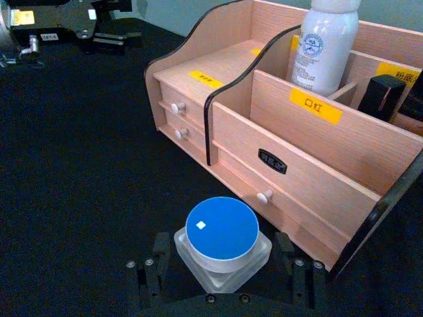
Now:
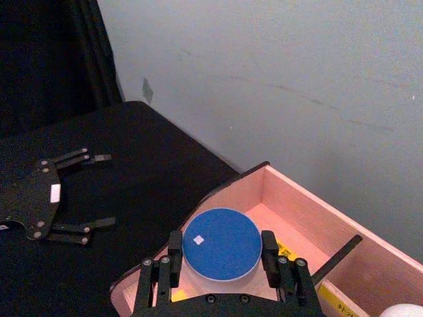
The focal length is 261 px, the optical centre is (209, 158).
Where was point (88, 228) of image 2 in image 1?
[121, 37]
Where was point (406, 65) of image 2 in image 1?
out of view
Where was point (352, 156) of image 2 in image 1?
out of view
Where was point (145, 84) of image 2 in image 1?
out of view
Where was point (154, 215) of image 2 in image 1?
hidden
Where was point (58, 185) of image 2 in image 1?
[93, 10]
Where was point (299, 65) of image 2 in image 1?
out of view
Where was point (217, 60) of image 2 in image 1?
out of view
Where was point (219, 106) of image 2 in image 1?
out of view
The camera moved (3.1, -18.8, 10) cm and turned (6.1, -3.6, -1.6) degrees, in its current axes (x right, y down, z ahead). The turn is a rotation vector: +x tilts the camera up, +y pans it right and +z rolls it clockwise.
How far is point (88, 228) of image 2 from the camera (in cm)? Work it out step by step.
Same point in image 1: (121, 37)
Lens distortion: small
With the camera's turn undone = (121, 37) rotated by (-6.1, 3.6, 1.6) degrees = (145, 69)
Parallax in y = 69 - 228 = -159 px
Pixels from centre = 69 - 158 = -89 px
Depth = (focal length × move down - pixels from centre × move ahead) / parallax = (261 × (-18.8) - (-89) × 10) / (-159) = (-4906.8 - (-890)) / (-159) = -4016.8 / (-159) = 25.3 cm
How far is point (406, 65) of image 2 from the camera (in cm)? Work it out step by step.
Same point in image 1: out of view, so can't triangulate
Depth ≈ 21.4 cm
